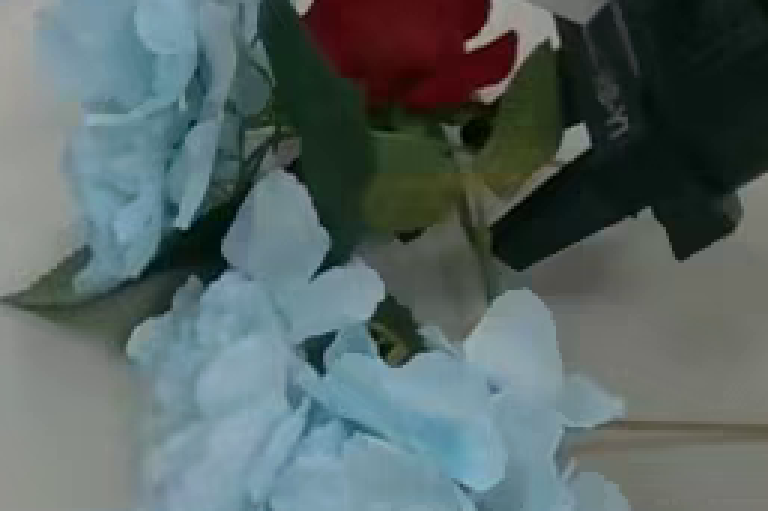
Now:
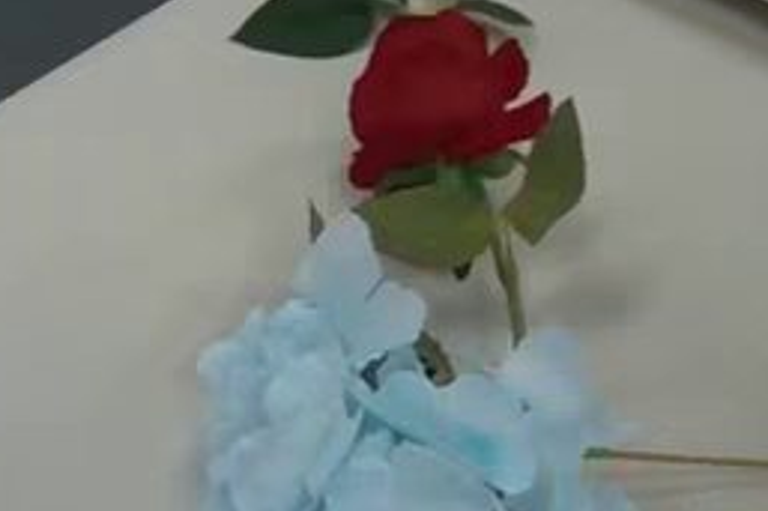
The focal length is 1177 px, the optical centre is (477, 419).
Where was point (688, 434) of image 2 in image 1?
[674, 399]
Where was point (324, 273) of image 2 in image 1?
[262, 243]
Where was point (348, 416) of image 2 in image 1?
[292, 408]
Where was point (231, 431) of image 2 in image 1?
[166, 424]
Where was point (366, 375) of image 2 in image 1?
[312, 358]
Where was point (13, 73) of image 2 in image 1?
out of view
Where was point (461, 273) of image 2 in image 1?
[421, 230]
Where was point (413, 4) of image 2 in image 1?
out of view
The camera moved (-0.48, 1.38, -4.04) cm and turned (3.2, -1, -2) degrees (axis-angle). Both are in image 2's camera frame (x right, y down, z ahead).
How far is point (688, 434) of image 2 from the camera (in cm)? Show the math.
Match in image 1: (674, 399)
Lens distortion: small
Corrected for the turn = (674, 399) rotated by (-3.2, 1, 2) degrees = (695, 472)
Shift in y = 472 - 434 = 38 px
Pixels from centre = 472 - 419 = 53 px
Depth = (focal length * move down - pixels from centre * move ahead) / shift = (1177 * 1.38 - 53 * (-4.04)) / 38 = (1624.26 - (-214.12)) / 38 = 1838.38 / 38 = 48.4 cm
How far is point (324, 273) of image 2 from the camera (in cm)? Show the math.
Match in image 1: (262, 243)
Lens distortion: small
Corrected for the turn = (262, 243) rotated by (-3.2, 1, 2) degrees = (290, 303)
Shift in x = 290 - 324 = -34 px
Pixels from centre = 290 - 477 = -187 px
Depth = (focal length * move right - pixels from centre * move ahead) / shift = (1177 * (-0.48) - (-187) * (-4.04)) / (-34) = (-564.96 - 755.48) / (-34) = -1320.44 / (-34) = 38.8 cm
